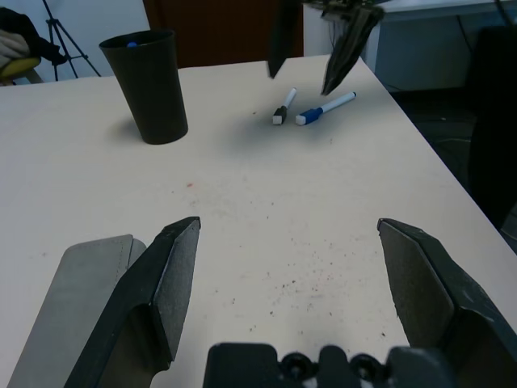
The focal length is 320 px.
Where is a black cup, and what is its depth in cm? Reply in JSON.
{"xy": [140, 58], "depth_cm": 30.9}
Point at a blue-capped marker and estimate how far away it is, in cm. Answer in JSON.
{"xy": [311, 115], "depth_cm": 37.7}
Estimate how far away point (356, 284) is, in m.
0.201
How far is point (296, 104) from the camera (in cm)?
43.0
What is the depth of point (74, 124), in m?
0.462
